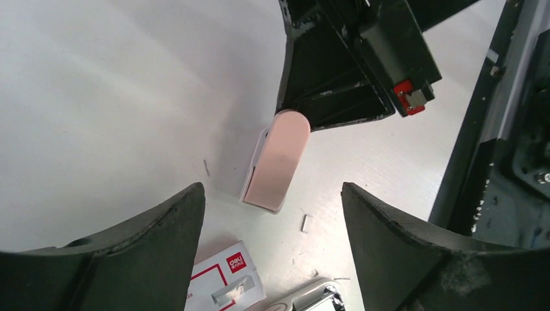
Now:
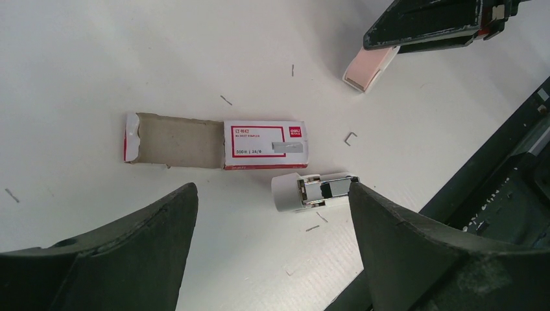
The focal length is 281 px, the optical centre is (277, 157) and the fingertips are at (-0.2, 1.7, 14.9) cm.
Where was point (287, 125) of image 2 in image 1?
[223, 258]
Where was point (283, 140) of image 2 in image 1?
[224, 284]
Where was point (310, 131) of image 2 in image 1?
[254, 245]
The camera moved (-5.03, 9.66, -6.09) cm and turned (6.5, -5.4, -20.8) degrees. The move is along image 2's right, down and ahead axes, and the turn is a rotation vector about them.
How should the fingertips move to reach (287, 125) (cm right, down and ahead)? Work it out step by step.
In image 1: (223, 258)
Lens distortion: small
With the camera's turn undone = (223, 258) rotated by (-6.5, 5.4, 20.8) degrees = (209, 270)
Shift in y = 270 − 125 = 145 px
Pixels from centre = 270 − 157 = 113 px
Depth = (focal length × move down − pixels from centre × move ahead) / shift = (281 × 9.66 − 113 × (-6.09)) / 145 = (2714.46 − (-688.17)) / 145 = 3402.63 / 145 = 23.5 cm
Right of the camera = (x − centre x) × depth / focal length = (287 − 277) × 23.5 / 281 = 0.8 cm
Down from the camera = (y − centre y) × depth / focal length = (125 − 157) × 23.5 / 281 = -2.7 cm
Offset = (right, down, depth) − fingertips = (0.8, -2.7, 23.5) − (-0.2, 1.7, 14.9) = (1.0, -4.4, 8.6) cm
Is that point where the fingertips would close? no
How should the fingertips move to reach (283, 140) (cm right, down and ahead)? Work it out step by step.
In image 1: (224, 284)
Lens distortion: small
With the camera's turn undone = (224, 284) rotated by (-6.5, 5.4, 20.8) degrees = (200, 297)
Shift in y = 297 − 140 = 157 px
Pixels from centre = 297 − 157 = 140 px
Depth = (focal length × move down − pixels from centre × move ahead) / shift = (281 × 9.66 − 140 × (-6.09)) / 157 = (2714.46 − (-852.6)) / 157 = 3567.06 / 157 = 22.7 cm
Right of the camera = (x − centre x) × depth / focal length = (283 − 277) × 22.7 / 281 = 0.5 cm
Down from the camera = (y − centre y) × depth / focal length = (140 − 157) × 22.7 / 281 = -1.4 cm
Offset = (right, down, depth) − fingertips = (0.5, -1.4, 22.7) − (-0.2, 1.7, 14.9) = (0.7, -3.1, 7.8) cm
Is that point where the fingertips would close? no
